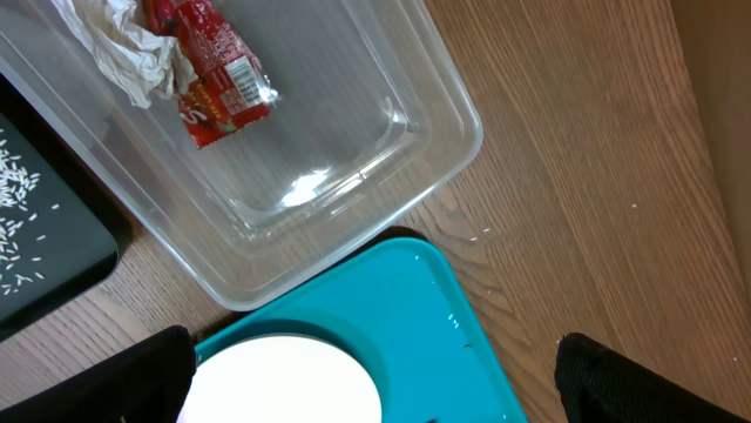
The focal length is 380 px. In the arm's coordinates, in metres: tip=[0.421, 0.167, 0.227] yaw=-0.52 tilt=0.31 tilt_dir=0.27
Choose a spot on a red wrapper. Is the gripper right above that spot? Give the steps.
Red wrapper: pixel (225, 101)
Going straight down, the gripper lands at: (315, 187)
Gap right in the picture ≈ -0.061 m
Gap up in the picture ≈ 0.066 m
Picture right, in the arm's axes = (cos(yaw), sin(yaw)) = (cos(-0.52), sin(-0.52)) = (0.868, -0.497)
Picture up, in the arm's axes = (-sin(yaw), cos(yaw)) = (0.497, 0.868)
Move = gap right · picture right + gap up · picture up = -0.061 · (0.868, -0.497) + 0.066 · (0.497, 0.868) = (-0.020, 0.088) m
Target = tip + move = (0.421, 0.167) + (-0.020, 0.088) = (0.401, 0.255) m
Length of the move = √((-0.020)² + 0.088²) = 0.090 m
Lined up (within 0.02 m)? 0.090 ≥ 0.02, so no
